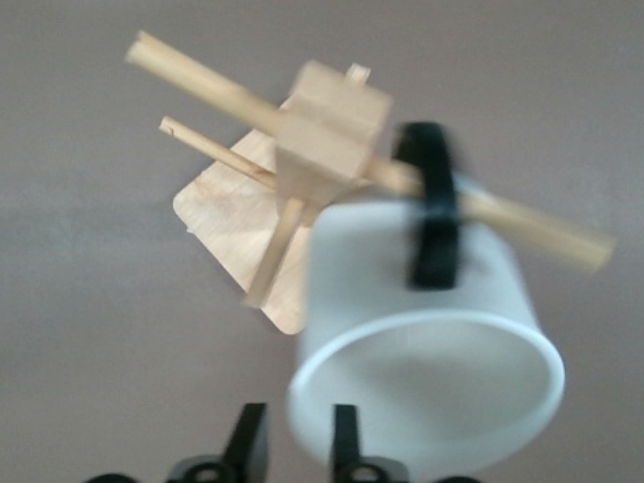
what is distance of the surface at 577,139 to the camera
about 501 millimetres

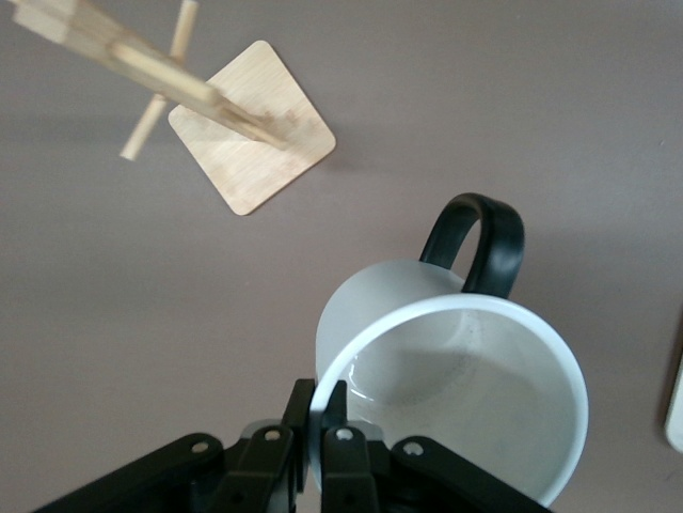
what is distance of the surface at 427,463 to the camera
about 104 millimetres

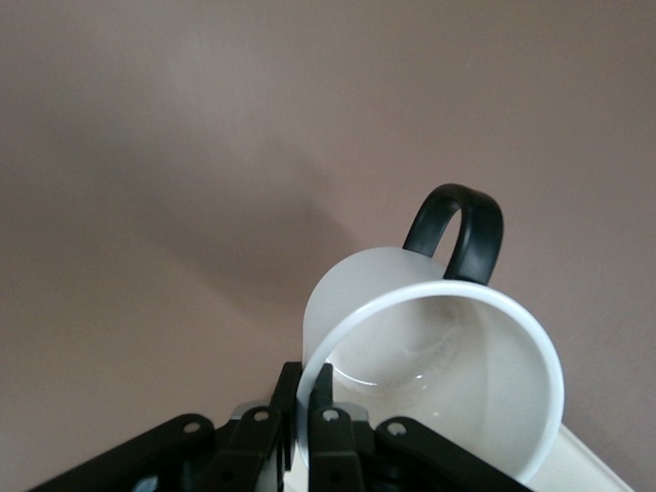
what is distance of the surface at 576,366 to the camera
about 331 millimetres

